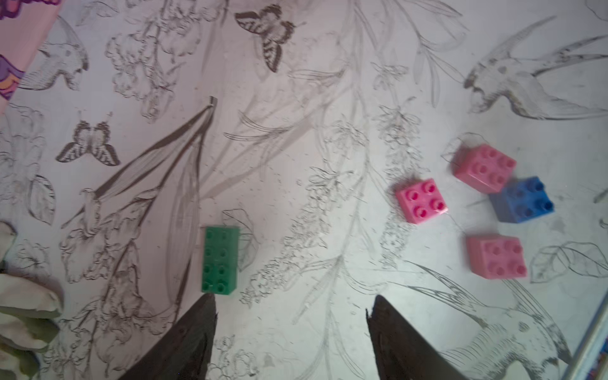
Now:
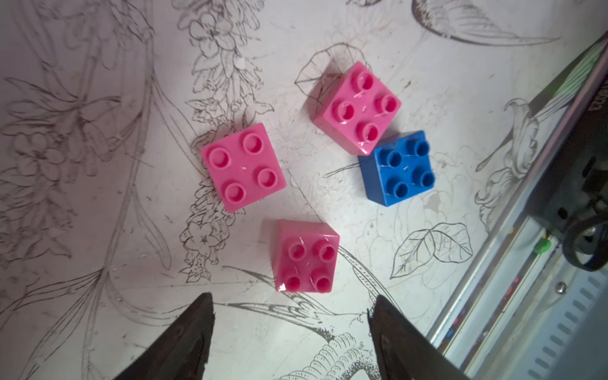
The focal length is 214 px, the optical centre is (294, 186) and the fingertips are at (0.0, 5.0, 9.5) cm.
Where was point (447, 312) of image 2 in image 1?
out of view
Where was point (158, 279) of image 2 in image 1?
[367, 264]
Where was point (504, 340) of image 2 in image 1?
out of view
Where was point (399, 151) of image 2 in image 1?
[522, 189]
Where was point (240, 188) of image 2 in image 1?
[424, 210]
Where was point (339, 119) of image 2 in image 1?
[478, 173]
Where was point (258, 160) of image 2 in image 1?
[432, 196]
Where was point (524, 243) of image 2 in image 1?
out of view
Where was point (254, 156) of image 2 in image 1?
[430, 194]
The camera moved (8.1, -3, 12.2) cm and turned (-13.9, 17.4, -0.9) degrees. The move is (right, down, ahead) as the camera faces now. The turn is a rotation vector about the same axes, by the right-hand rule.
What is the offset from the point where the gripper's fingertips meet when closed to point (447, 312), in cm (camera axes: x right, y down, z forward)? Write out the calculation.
In image 1: out of view, so can't triangulate
Depth by eye ≈ 16.1 cm
Right of the camera ≈ 11.6 cm
Down from the camera ≈ 9.0 cm
From the fingertips = (right, down, depth) - fingertips = (11.6, 9.0, 16.1) - (0.0, 5.0, 9.5) = (11.6, 4.0, 6.6) cm
Is that point where the fingertips would close? no
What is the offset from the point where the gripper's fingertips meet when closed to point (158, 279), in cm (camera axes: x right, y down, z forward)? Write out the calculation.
In image 1: (367, 264)
Lens distortion: small
Without the rotation = (367, 264) rotated by (13.9, -17.4, 0.9) degrees = (296, 207)
Disparity in x = 296 - 158 = 138 px
Pixels from centre = 296 - 294 = 2 px
Depth = (focal length * move right - pixels from centre * move ahead) / disparity = (214 * 8.1 - 2 * 12.2) / 138 = (1733.4 - 24.4) / 138 = 1709 / 138 = 12.4 cm
Right of the camera ≈ -7.9 cm
Down from the camera ≈ 5.1 cm
From the fingertips = (right, down, depth) - fingertips = (-7.9, 5.1, 12.4) - (0.0, 5.0, 9.5) = (-7.9, 0.1, 2.9) cm
Is that point where the fingertips would close? no
